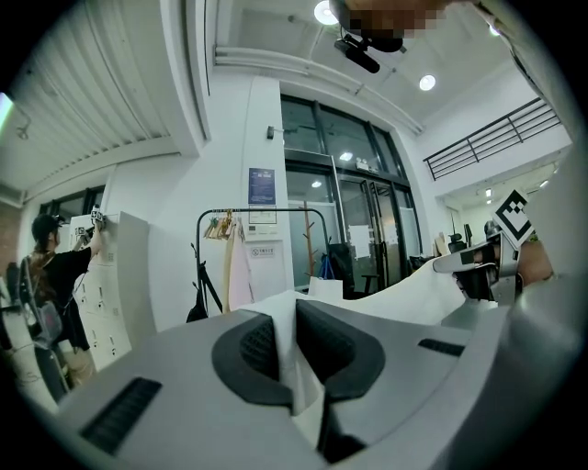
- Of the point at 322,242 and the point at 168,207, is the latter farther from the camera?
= No
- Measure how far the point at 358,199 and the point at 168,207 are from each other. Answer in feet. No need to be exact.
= 9
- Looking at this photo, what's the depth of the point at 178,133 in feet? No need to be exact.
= 3
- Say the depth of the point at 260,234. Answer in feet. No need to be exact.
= 5
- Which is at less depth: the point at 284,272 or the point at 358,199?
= point at 284,272
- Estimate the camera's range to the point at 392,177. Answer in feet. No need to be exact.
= 9
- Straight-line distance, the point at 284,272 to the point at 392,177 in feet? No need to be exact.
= 11
